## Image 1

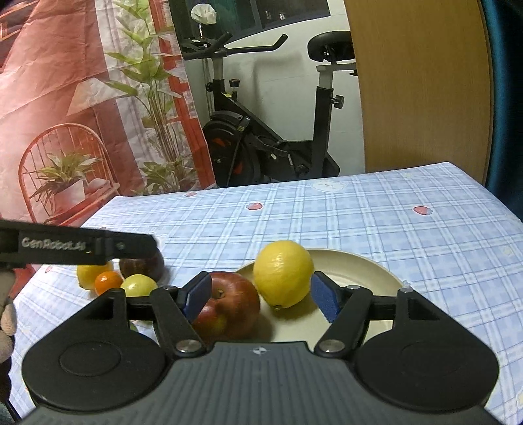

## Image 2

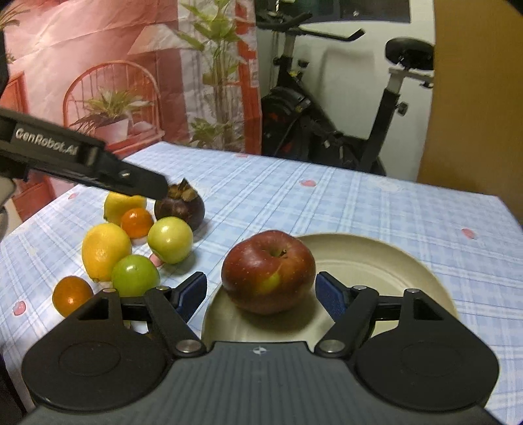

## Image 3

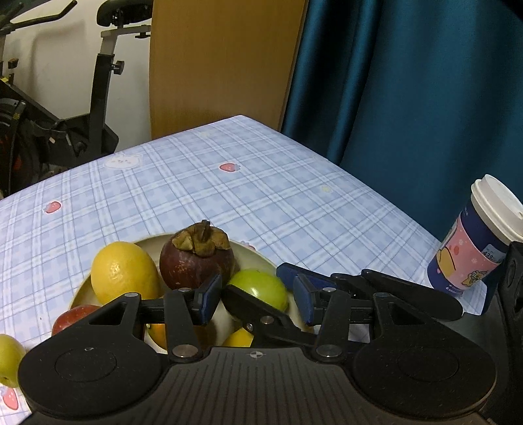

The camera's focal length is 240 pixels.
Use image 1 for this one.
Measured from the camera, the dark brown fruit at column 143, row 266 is 258 mm away.
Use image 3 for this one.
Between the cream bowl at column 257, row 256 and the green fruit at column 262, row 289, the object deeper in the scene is the cream bowl.
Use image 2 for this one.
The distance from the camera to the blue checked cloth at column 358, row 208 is 314 mm.
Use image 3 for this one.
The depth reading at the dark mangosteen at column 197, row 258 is 164 mm.
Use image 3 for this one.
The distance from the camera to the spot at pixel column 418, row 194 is 357 mm.
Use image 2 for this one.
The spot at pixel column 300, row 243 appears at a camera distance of 153 mm.
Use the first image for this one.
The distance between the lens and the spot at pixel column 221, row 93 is 1104 mm.
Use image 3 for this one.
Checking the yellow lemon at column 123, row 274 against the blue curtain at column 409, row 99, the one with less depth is the yellow lemon.
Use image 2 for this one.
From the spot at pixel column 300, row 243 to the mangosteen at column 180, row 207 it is 151 mm.
